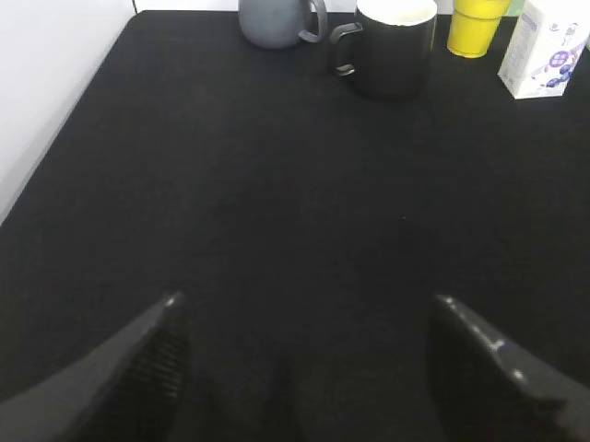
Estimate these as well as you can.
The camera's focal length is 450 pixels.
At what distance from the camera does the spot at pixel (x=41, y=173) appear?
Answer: roughly 403 millimetres
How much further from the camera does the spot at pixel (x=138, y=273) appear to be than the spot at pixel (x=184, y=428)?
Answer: roughly 72 millimetres
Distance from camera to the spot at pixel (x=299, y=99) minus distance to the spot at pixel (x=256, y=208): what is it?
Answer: roughly 107 millimetres
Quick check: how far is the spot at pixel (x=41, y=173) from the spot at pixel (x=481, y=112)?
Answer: roughly 425 millimetres
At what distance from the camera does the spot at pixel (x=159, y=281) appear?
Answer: roughly 326 millimetres
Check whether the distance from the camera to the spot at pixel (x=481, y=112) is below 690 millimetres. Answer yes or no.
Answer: yes
